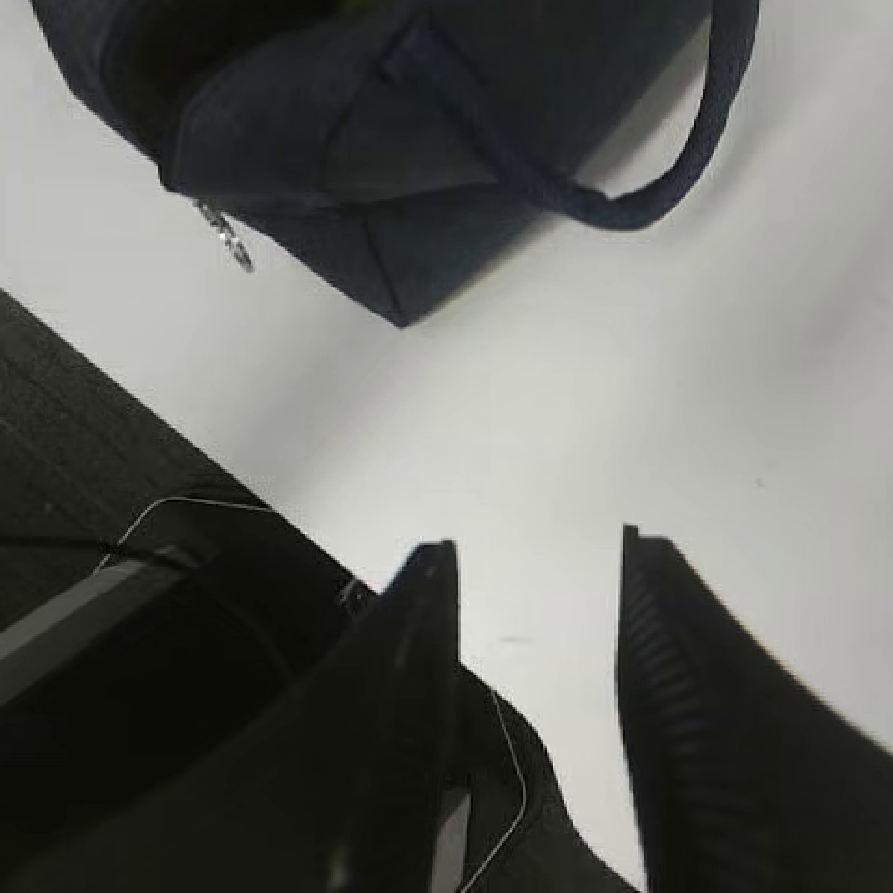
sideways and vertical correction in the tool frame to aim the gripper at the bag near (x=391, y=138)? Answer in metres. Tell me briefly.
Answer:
You'd move 0.037 metres left and 0.037 metres up.
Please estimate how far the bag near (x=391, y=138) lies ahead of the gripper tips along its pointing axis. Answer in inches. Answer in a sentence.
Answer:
The remaining forward travel before the fingers are even with the bag near (x=391, y=138) is 6.5 inches.
